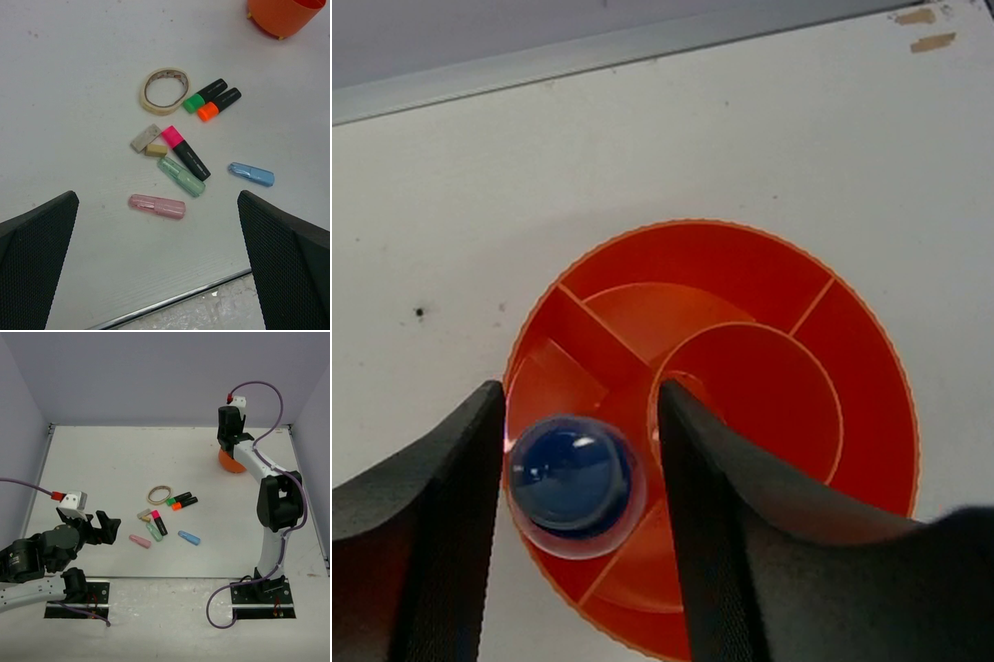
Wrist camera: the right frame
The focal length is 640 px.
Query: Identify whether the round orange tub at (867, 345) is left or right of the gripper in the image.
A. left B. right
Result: B. right
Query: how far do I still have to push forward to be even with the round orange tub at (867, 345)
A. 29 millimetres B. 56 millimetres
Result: B. 56 millimetres
